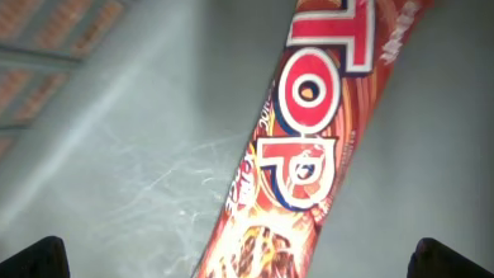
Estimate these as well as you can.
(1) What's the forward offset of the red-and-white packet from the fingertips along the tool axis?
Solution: Approximately 9.5cm.
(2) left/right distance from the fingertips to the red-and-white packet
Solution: Maybe 5.1cm to the right.
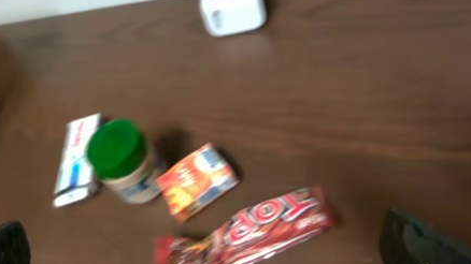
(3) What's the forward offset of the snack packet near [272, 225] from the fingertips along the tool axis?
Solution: Approximately 17.1cm.
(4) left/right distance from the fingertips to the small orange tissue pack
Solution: Maybe 0.3cm to the right.
